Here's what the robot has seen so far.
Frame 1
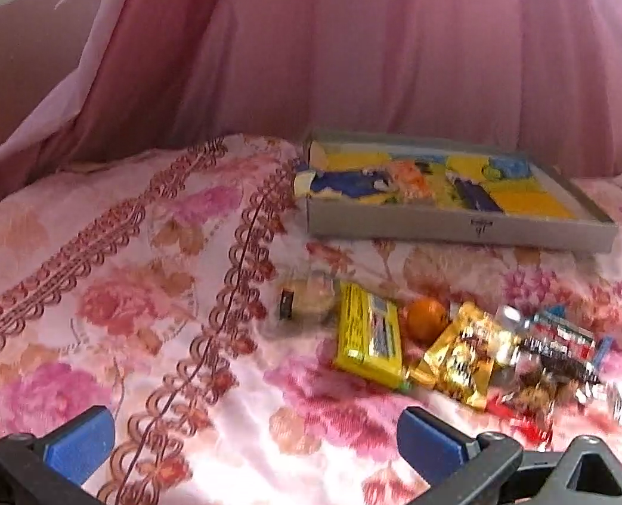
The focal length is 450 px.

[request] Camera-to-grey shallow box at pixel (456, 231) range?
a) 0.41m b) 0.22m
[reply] a)
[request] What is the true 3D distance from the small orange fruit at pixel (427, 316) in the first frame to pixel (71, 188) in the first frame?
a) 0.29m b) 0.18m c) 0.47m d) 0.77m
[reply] c)
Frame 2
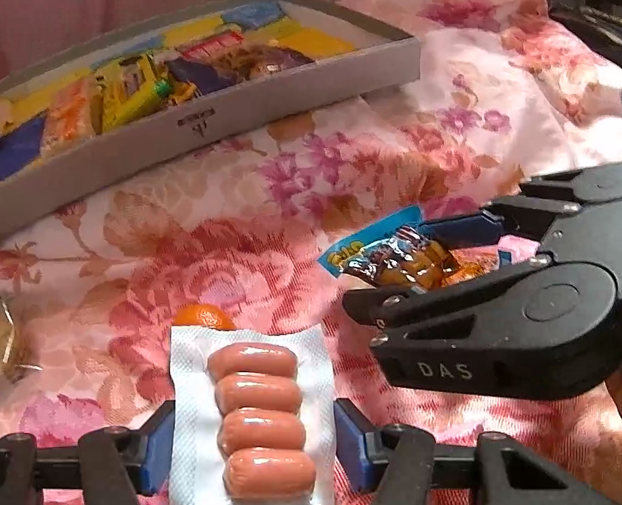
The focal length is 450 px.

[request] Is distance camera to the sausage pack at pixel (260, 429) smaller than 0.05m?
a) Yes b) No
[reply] b)
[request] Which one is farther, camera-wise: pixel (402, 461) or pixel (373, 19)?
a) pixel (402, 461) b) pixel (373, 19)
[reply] b)
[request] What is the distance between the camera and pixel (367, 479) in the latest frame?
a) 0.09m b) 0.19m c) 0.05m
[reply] a)
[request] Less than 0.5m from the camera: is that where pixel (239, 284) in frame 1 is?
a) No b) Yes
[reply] b)
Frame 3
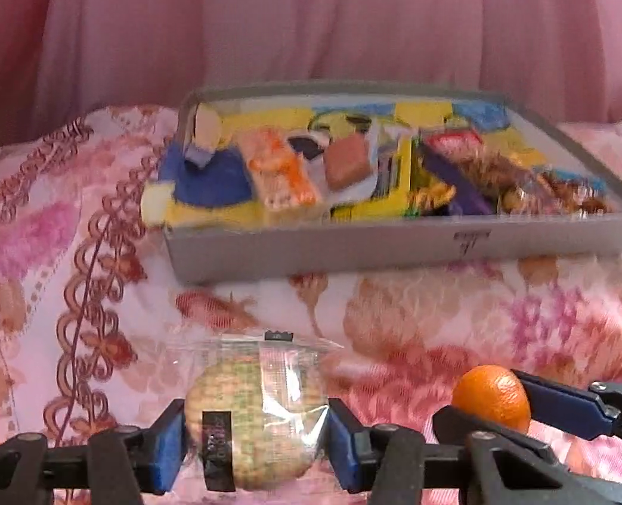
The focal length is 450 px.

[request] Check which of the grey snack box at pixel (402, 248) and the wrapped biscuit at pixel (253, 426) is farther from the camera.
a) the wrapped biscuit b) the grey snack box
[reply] b)
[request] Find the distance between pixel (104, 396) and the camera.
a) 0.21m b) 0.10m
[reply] a)
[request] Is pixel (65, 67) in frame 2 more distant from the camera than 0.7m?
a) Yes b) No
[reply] b)
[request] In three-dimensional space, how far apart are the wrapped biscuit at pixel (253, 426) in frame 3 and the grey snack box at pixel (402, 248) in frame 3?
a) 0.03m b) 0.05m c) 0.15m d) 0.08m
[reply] c)
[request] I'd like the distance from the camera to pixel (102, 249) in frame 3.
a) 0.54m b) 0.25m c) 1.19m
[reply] b)
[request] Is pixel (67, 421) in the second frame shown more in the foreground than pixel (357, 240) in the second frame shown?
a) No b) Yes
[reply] b)
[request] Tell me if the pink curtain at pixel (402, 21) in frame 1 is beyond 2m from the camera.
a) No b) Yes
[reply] a)
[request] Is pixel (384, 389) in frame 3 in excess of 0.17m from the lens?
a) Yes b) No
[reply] a)
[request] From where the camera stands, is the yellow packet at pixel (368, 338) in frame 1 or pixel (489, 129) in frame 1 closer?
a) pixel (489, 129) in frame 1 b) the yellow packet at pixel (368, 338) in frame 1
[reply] b)
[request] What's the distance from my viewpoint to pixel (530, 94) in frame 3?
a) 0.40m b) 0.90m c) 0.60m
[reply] c)
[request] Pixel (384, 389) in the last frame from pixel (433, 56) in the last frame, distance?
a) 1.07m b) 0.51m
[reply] b)
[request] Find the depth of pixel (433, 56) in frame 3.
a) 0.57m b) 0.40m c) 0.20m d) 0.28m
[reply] a)
